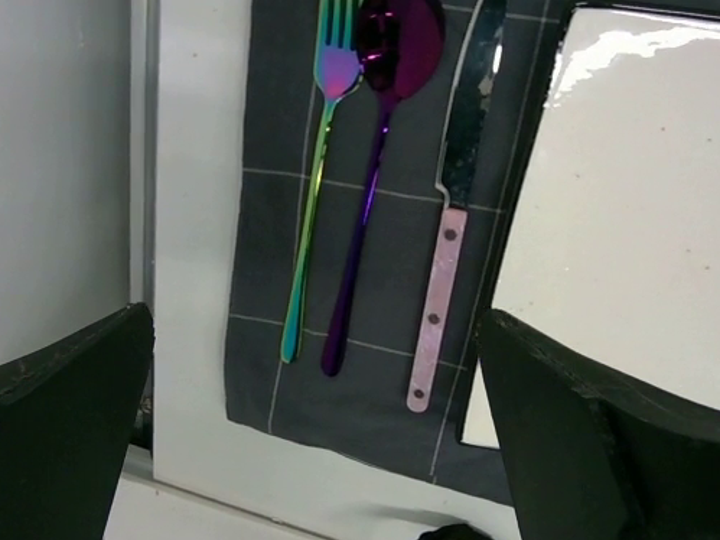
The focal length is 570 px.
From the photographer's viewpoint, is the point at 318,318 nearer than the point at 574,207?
No

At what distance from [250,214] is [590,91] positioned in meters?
0.174

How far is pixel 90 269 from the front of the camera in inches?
16.87

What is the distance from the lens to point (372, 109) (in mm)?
269

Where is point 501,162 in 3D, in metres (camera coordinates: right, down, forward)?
(0.066, -0.050, 0.264)

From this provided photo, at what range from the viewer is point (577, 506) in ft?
0.302

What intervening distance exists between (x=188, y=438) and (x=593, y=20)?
0.333 metres

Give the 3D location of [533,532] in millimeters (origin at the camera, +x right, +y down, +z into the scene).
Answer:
(34, 51, 113)

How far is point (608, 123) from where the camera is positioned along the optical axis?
9.36 inches

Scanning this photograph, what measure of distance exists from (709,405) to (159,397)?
314mm

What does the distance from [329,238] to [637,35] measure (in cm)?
16.5

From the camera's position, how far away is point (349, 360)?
32.3 cm

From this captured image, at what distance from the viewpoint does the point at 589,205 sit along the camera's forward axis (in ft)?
0.833

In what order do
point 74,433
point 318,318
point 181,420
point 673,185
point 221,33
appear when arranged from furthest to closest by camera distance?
point 181,420 > point 318,318 > point 221,33 > point 673,185 > point 74,433

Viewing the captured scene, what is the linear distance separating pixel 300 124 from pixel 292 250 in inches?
2.65

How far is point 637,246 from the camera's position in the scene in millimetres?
258

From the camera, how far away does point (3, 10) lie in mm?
299

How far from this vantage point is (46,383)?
0.094 m

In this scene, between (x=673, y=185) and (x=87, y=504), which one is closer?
(x=87, y=504)

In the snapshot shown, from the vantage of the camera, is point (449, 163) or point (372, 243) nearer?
point (449, 163)

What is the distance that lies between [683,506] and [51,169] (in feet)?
1.300

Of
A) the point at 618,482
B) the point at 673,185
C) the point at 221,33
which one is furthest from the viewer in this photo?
the point at 221,33

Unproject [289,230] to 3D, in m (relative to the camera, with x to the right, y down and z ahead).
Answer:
(-0.038, -0.021, 0.300)
